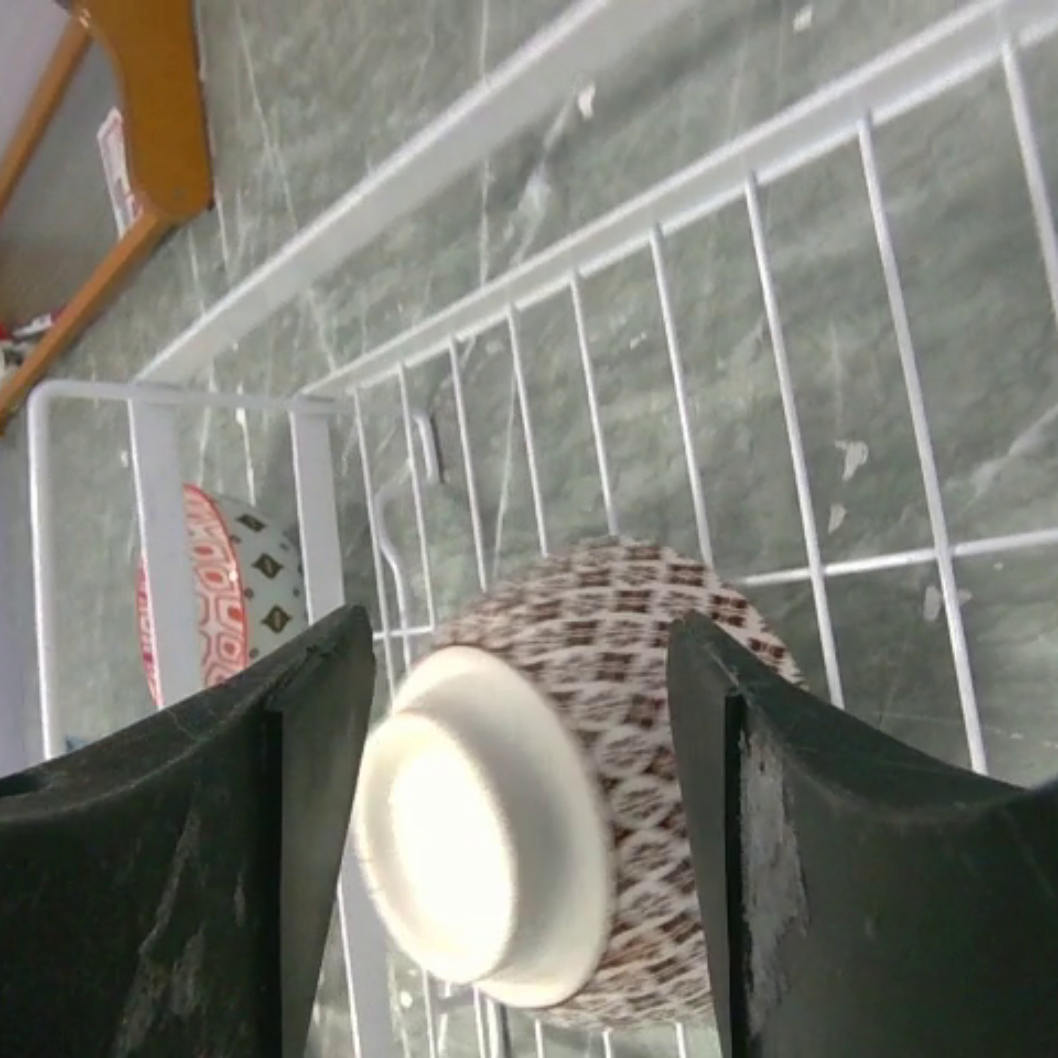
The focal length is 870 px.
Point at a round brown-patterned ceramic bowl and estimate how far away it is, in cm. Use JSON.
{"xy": [519, 803], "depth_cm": 15.9}
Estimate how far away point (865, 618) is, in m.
0.22
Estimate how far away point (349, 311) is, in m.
0.38
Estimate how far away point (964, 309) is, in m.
0.20
